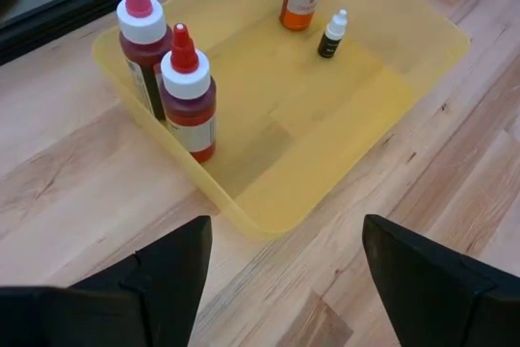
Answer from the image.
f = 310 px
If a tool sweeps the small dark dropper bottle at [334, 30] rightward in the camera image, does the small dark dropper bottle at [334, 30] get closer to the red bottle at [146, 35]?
No.

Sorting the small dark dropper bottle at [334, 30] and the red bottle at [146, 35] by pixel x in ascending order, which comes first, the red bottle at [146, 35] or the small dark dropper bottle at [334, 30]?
The red bottle.

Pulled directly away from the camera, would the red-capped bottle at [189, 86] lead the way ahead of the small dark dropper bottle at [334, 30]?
No.

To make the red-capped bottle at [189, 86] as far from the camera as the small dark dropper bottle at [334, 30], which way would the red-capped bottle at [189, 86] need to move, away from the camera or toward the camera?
Away from the camera.

